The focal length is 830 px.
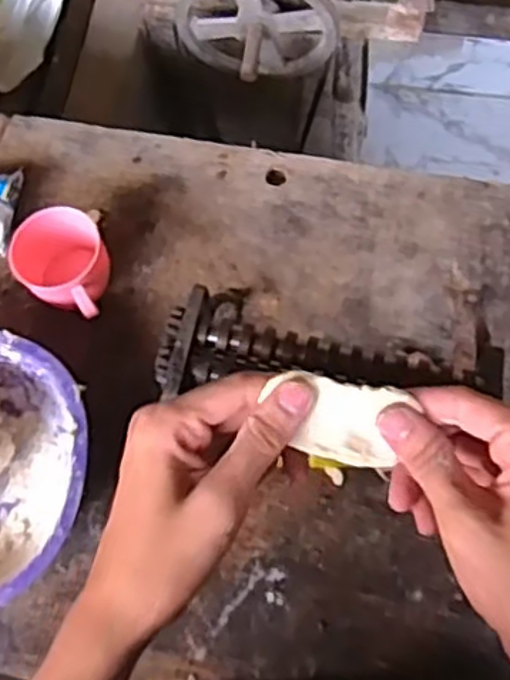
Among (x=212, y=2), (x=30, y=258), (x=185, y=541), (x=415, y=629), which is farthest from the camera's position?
(x=212, y=2)

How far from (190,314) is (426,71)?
1.41 metres

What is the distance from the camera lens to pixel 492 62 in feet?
5.37

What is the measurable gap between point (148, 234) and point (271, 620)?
1.109 ft

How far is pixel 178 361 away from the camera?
449mm

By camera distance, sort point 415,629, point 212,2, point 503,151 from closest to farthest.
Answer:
1. point 415,629
2. point 212,2
3. point 503,151

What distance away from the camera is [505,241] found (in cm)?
72.8

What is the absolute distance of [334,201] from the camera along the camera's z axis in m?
0.76

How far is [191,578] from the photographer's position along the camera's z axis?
0.37m

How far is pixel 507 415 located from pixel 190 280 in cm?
42.2

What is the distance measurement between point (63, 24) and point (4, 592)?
3.119 ft

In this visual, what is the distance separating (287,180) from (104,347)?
0.741 feet

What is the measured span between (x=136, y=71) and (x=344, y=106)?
0.31m

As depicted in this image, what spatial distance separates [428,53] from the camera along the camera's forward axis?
1636 millimetres

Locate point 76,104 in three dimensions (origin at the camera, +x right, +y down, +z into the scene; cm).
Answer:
(-23.8, -31.3, 107.8)

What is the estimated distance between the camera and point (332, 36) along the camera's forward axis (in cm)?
99.0

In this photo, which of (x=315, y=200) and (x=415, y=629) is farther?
(x=315, y=200)

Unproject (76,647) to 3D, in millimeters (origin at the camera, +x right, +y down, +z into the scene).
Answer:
(-75, 127, 377)

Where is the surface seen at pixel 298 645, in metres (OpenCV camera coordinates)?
(0.032, 0.217, 0.644)

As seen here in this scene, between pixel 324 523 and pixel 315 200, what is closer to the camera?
pixel 324 523

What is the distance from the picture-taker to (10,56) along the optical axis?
114.1 centimetres

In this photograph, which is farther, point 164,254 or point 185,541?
point 164,254

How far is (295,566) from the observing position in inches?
25.91
